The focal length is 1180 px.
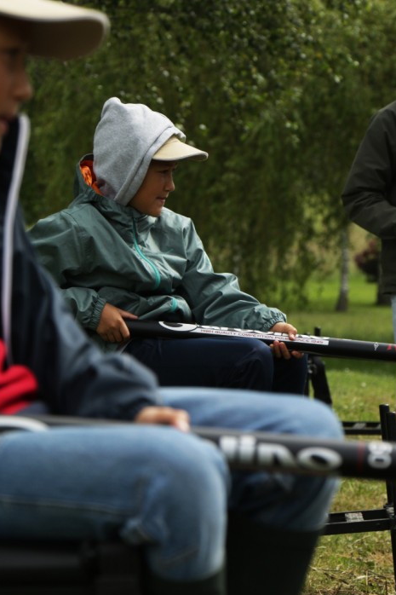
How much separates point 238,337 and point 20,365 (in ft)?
6.34

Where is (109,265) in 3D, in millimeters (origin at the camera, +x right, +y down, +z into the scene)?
(-336, -121, 4489)

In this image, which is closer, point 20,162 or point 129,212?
point 20,162

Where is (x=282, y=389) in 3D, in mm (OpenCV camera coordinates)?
(341, 374, 4768)

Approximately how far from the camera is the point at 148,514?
2.03 m

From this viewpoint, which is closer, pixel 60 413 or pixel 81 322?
pixel 60 413

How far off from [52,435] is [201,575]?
1.19ft

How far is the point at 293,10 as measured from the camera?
44.6 feet

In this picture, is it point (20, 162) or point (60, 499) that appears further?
point (20, 162)

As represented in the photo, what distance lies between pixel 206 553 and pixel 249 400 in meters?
0.53

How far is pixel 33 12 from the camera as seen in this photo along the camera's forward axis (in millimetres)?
2224

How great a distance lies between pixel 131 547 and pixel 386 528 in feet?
8.59

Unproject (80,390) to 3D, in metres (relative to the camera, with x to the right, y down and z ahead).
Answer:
(-0.24, 0.19, 2.41)

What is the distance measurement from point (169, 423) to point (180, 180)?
15808 millimetres

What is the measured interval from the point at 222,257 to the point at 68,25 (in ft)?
50.9

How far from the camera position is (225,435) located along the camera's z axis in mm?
2239

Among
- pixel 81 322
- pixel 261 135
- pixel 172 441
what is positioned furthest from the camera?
pixel 261 135

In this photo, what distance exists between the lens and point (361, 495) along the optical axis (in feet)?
20.7

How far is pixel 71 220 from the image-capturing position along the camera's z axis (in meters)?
4.50

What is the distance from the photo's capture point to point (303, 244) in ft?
60.2

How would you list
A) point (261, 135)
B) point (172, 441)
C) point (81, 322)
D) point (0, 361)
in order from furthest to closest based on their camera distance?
point (261, 135) > point (81, 322) > point (0, 361) > point (172, 441)

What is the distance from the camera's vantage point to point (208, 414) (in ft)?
8.26

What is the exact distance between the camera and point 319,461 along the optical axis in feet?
7.21
